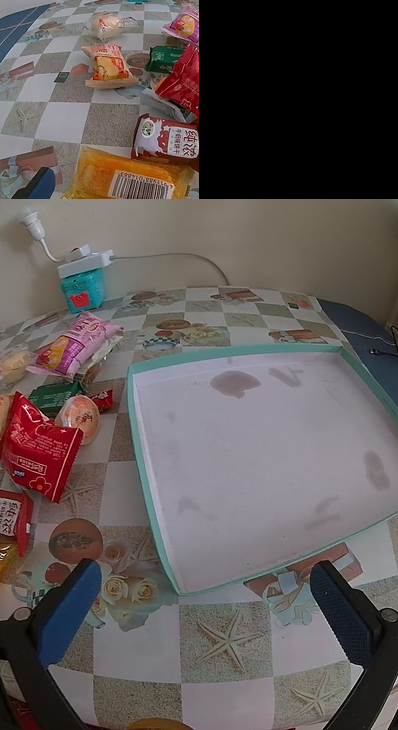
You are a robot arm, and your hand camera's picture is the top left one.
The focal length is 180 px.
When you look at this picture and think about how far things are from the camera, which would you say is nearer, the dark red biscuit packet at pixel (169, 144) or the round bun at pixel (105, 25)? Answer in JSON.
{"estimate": "dark red biscuit packet"}

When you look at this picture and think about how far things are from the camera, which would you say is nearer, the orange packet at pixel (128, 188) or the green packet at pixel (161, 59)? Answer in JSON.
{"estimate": "orange packet"}

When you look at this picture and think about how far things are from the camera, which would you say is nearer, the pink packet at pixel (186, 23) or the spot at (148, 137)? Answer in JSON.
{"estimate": "spot at (148, 137)"}

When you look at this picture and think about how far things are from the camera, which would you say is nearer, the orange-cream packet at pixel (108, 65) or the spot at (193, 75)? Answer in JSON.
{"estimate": "spot at (193, 75)"}

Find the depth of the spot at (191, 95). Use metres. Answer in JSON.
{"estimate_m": 0.165}

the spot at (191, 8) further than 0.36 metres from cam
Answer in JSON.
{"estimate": false}

